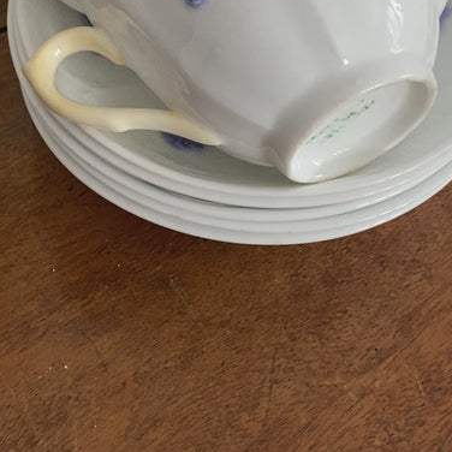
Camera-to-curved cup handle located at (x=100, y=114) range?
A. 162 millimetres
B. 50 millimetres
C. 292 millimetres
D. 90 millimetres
C
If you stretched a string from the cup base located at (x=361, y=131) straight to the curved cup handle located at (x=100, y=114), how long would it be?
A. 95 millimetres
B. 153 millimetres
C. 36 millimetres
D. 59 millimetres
D
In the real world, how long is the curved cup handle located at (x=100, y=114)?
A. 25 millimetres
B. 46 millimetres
B
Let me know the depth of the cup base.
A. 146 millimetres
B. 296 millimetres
B
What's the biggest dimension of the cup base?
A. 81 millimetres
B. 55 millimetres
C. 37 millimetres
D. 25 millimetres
C
